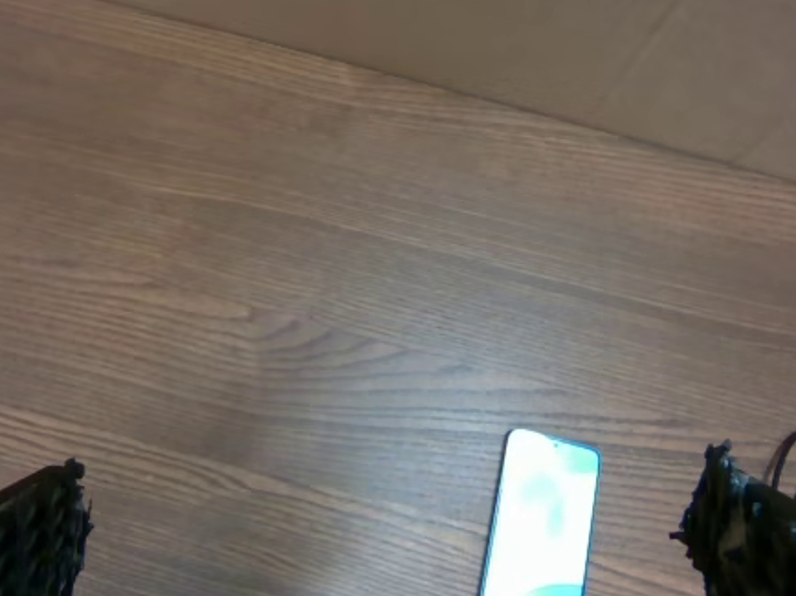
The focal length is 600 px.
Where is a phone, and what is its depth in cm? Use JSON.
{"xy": [545, 501], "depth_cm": 45.7}
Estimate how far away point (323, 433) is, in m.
0.465
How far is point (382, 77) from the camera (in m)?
0.568
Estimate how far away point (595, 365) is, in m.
0.500
